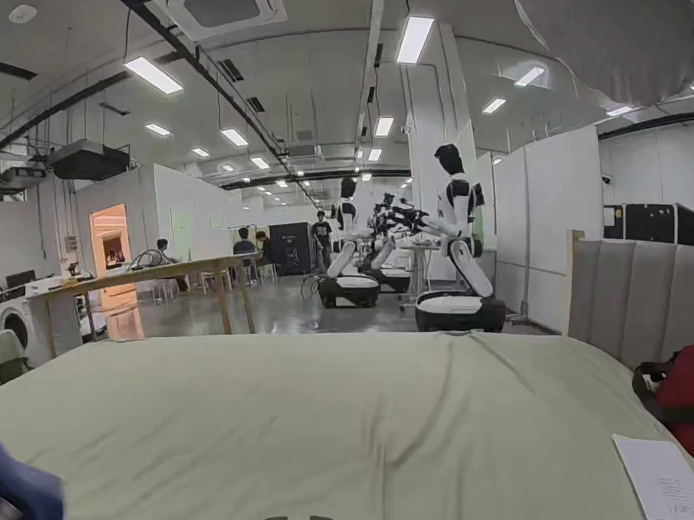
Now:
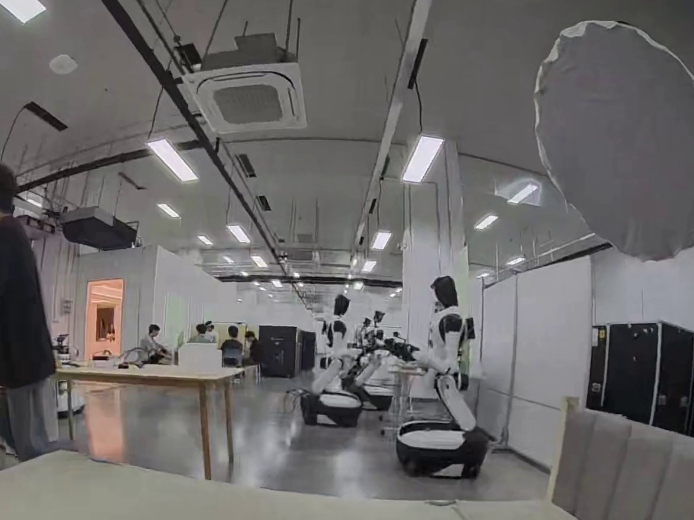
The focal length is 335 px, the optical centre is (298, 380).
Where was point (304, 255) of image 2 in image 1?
[306, 151]
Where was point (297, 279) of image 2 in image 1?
[302, 177]
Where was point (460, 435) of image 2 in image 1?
[477, 300]
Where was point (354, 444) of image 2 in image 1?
[374, 322]
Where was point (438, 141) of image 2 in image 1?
[429, 20]
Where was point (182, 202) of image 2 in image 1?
[170, 118]
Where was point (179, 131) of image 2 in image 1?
[155, 47]
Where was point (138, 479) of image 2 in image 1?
[162, 345]
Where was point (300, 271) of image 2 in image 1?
[304, 168]
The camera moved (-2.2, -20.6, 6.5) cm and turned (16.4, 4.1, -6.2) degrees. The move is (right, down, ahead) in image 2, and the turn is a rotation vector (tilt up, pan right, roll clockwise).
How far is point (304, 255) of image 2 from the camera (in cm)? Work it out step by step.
Match in image 1: (306, 151)
Lens distortion: too large to triangulate
Depth by eye ≈ 838.5 cm
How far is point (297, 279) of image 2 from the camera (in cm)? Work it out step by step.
Match in image 1: (302, 177)
Lens distortion: too large to triangulate
Depth by eye ≈ 790.5 cm
